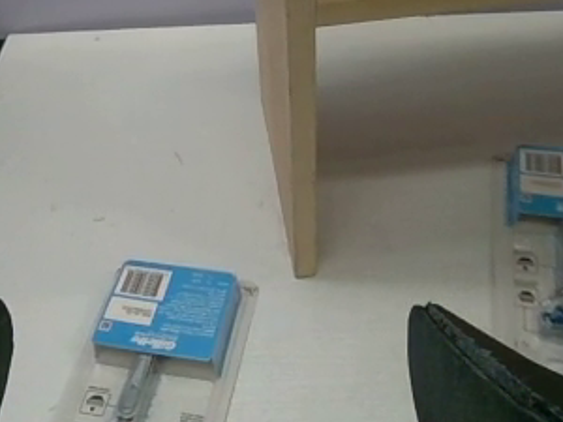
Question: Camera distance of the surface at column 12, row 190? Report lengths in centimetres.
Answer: 58.5 centimetres.

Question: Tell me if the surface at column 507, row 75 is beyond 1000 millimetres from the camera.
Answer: No.

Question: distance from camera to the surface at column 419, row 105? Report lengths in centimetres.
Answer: 63.3 centimetres.

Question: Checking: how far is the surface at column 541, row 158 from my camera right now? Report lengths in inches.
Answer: 22.1 inches.

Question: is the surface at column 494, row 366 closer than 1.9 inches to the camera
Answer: No.

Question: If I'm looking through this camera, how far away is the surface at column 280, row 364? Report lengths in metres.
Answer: 0.467 metres.

